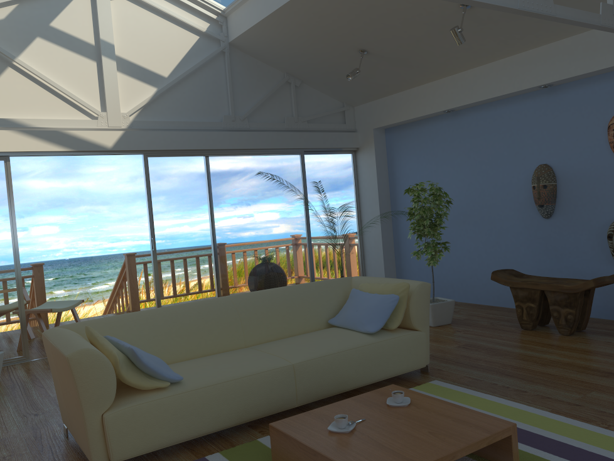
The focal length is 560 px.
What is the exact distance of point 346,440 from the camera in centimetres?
242

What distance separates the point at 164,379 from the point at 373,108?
16.8 feet

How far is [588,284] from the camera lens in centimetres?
441

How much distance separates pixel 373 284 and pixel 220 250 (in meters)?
2.77

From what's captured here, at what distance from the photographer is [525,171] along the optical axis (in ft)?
18.6

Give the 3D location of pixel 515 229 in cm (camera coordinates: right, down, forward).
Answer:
(217, -1, 582)

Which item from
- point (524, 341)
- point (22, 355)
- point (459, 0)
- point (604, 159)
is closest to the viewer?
point (459, 0)

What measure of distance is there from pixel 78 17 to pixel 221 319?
12.4 feet

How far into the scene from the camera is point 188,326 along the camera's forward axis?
142 inches

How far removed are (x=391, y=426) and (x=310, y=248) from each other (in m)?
4.62

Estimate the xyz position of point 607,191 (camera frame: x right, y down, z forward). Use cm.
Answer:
(268, -35, 500)

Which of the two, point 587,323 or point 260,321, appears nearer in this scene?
point 260,321

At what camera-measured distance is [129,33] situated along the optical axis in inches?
233

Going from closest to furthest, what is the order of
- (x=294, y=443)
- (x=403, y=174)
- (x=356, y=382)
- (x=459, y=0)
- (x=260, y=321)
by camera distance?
(x=294, y=443)
(x=459, y=0)
(x=356, y=382)
(x=260, y=321)
(x=403, y=174)

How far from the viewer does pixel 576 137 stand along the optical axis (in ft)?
17.0

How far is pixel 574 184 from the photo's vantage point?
5245 mm

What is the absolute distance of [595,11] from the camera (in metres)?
4.54

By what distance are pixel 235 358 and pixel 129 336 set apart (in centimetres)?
67

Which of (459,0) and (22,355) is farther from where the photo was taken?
(22,355)

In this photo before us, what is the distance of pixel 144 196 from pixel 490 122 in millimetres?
8441

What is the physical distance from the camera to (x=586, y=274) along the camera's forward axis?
5.23 metres

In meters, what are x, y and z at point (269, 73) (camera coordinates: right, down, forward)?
(-0.47, -1.94, 6.85)
